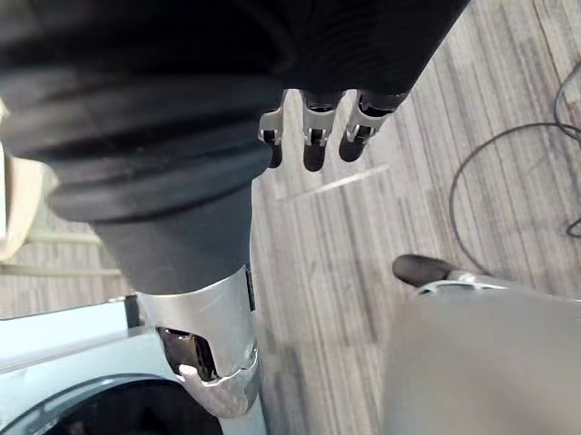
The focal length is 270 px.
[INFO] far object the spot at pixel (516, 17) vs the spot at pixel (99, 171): The spot at pixel (516, 17)
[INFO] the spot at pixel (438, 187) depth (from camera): 60.2 centimeters
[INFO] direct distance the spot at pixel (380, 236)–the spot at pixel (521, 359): 52.3 centimeters
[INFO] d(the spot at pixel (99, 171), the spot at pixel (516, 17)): 82.7 centimeters
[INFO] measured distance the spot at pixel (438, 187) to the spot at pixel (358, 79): 61.9 centimeters
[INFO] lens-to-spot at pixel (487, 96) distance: 56.3 centimeters
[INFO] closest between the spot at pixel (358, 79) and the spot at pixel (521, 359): The spot at pixel (358, 79)
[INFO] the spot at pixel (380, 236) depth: 65.7 centimeters
